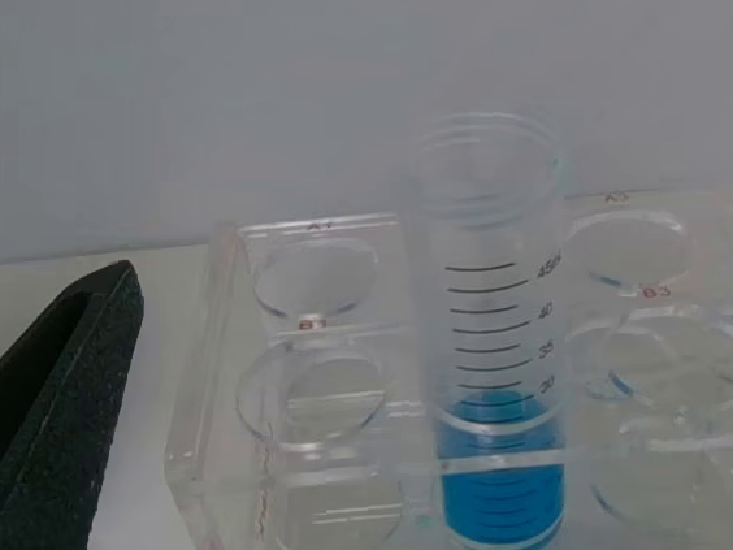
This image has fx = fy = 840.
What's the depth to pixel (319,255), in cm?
27.2 cm
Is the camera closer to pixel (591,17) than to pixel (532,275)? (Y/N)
N
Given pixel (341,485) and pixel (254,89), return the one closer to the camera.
pixel (341,485)
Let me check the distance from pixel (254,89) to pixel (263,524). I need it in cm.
14.8 cm
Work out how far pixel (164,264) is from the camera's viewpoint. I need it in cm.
33.3 cm
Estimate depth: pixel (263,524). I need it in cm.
22.7 cm
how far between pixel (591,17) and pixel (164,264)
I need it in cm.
18.2 cm
